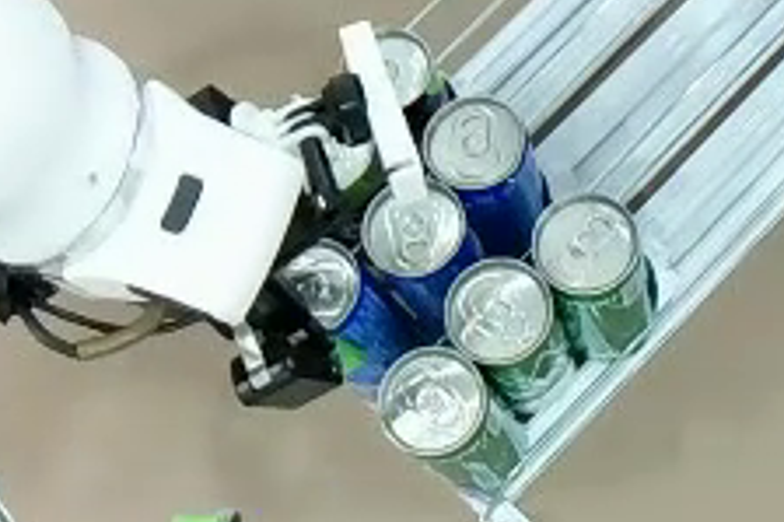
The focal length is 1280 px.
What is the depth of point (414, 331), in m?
0.662
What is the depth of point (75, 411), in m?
0.755
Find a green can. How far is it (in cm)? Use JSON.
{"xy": [589, 257], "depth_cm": 60.1}
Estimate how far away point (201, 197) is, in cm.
44.0
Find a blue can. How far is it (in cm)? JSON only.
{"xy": [474, 145], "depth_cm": 62.9}
